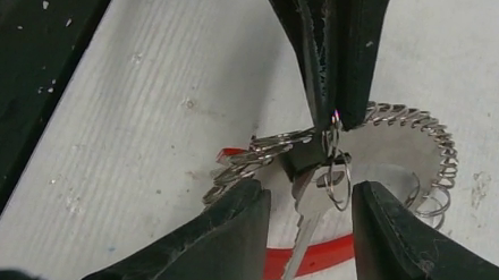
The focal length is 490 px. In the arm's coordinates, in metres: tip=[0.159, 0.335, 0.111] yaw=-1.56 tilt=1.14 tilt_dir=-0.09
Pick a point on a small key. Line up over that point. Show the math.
Small key: pixel (313, 202)
Where the gripper would land: (297, 200)
Offset right in the picture ≈ 0.007 m
Offset up in the picture ≈ 0.000 m
Picture right, in the arm's axes = (cos(yaw), sin(yaw)) = (cos(-1.56), sin(-1.56)) = (0.011, -1.000)
Picture up, in the arm's axes = (-sin(yaw), cos(yaw)) = (1.000, 0.011)
Move = offset right * picture right + offset up * picture up = 0.007 * (0.011, -1.000) + 0.000 * (1.000, 0.011) = (0.000, -0.007) m
Goal = tip + move = (0.159, 0.335) + (0.000, -0.007) = (0.159, 0.328) m
Distance to move = sqrt(0.000^2 + (-0.007)^2) = 0.007 m
Lined up before moving (within 0.02 m)? 0.007 < 0.02, so yes
